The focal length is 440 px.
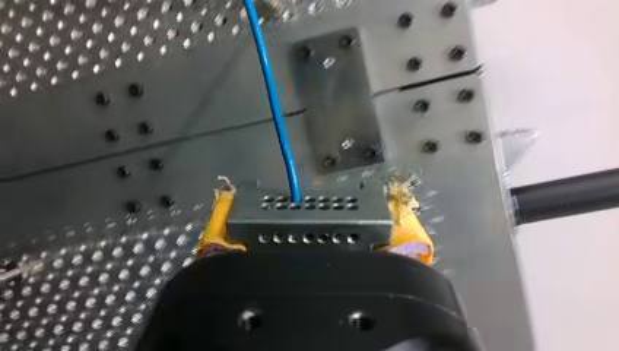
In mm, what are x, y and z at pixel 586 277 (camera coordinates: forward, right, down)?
(351, 223, 77)

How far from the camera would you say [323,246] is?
4.36 inches

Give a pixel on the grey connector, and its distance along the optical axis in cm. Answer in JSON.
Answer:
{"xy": [307, 220], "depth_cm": 10.9}

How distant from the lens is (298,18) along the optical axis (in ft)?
1.064

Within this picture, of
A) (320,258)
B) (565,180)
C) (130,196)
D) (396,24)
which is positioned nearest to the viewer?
(320,258)

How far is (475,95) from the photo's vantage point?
0.310 metres

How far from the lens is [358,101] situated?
1.053ft

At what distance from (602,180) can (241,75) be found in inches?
11.22

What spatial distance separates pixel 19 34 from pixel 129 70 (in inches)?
4.01

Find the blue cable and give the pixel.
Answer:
[273, 110]

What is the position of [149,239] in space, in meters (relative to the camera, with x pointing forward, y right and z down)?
(0.369, -0.134, 0.049)

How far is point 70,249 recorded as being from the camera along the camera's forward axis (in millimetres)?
383

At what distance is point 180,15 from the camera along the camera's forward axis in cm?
33.8

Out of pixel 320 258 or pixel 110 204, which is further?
pixel 110 204

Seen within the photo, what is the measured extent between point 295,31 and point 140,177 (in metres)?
0.172

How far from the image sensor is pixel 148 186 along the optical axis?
362 mm

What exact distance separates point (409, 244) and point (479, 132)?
0.753ft

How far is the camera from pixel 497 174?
1.039ft

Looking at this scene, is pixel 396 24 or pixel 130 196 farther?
pixel 130 196
